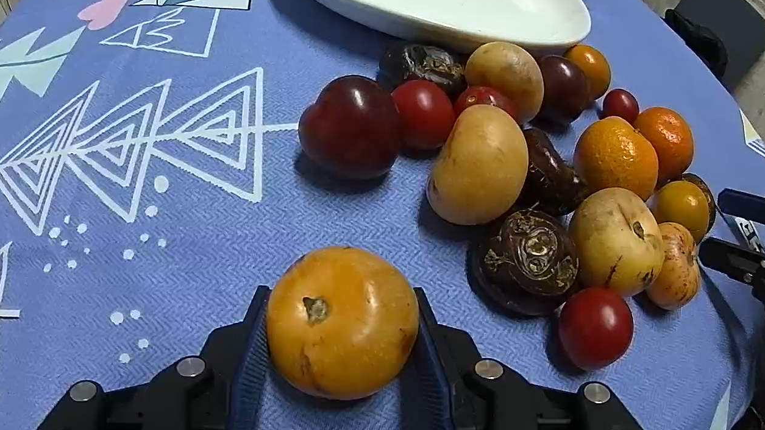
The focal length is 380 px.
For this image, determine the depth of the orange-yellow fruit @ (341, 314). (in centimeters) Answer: 9.1
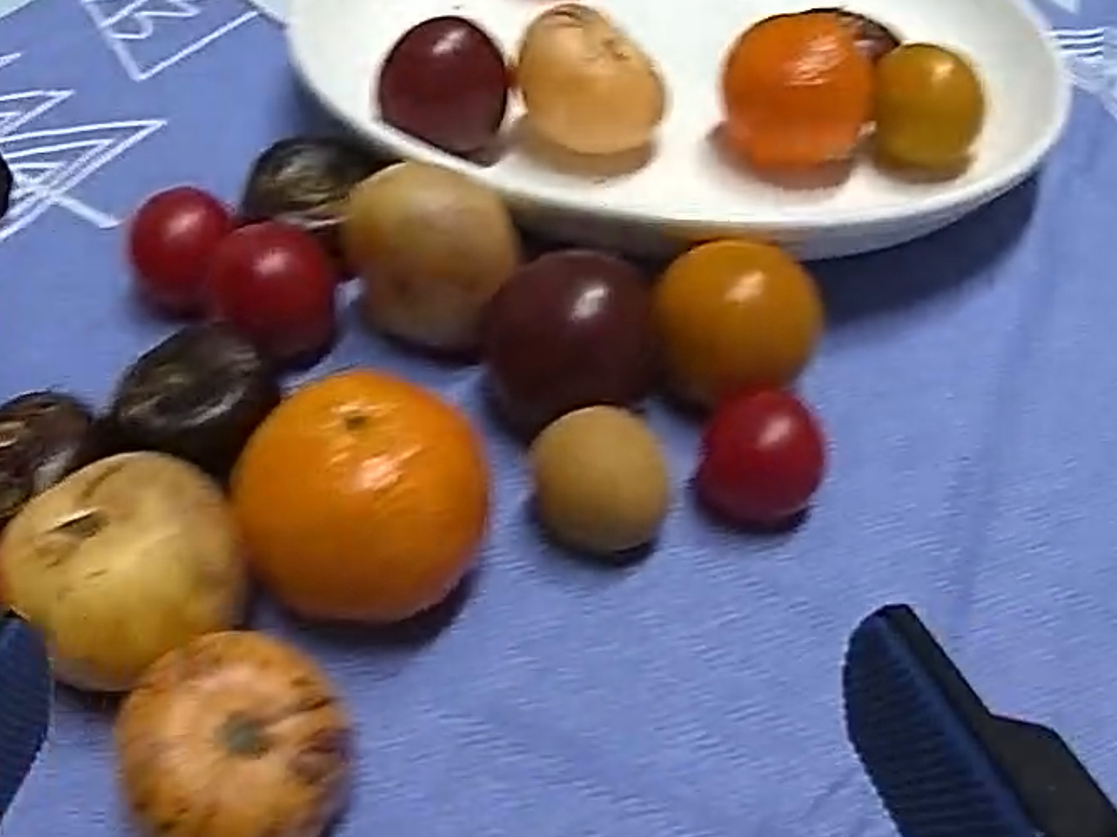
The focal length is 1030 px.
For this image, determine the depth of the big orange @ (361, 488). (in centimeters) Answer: 17.4
